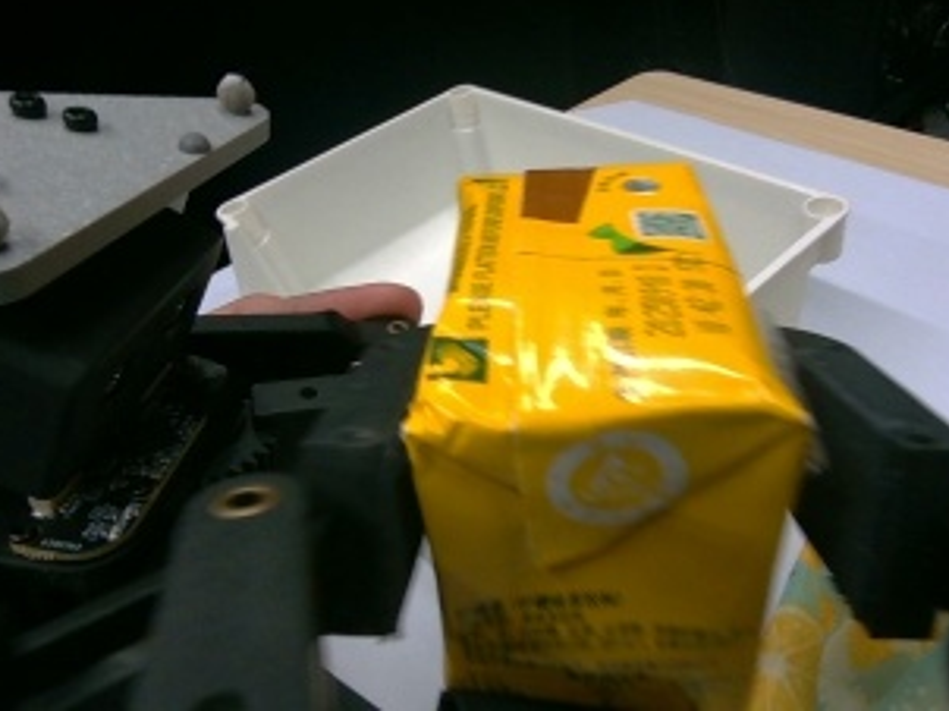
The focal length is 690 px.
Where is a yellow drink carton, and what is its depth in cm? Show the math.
Pixel: (611, 423)
Endpoints: (406, 428), (808, 440)
Span in pixels = sqrt((808 - 406)**2 + (440 - 428)**2) = 402 px
Real span ~ 4.0 cm
Depth = focal length * real span / span in pixels = 690 * 4.0 / 402 = 6.9 cm
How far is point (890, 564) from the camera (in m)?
0.072
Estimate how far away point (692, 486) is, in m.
0.069
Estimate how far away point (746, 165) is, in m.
0.487
